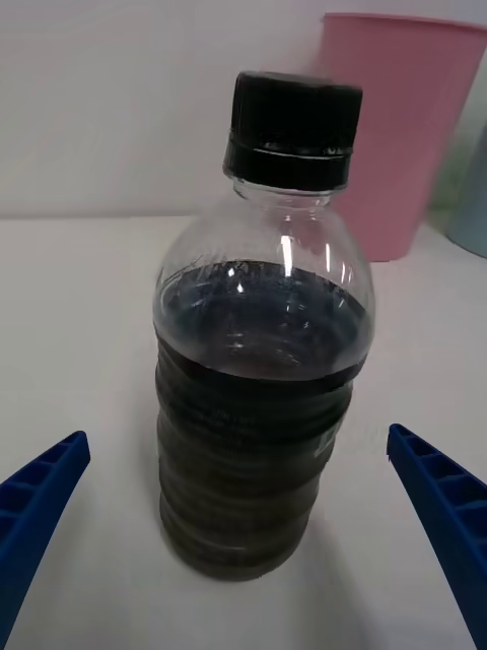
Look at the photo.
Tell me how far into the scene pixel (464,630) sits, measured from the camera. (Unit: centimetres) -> 16.1 centimetres or so.
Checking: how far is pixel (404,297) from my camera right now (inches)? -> The camera is 15.1 inches from pixel (404,297).
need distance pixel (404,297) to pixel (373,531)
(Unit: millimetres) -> Around 248 millimetres.
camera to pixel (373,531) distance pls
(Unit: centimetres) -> Roughly 19.1 centimetres from the viewpoint.
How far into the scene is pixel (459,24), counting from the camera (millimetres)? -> Close to 323 millimetres.
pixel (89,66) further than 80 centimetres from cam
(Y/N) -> N
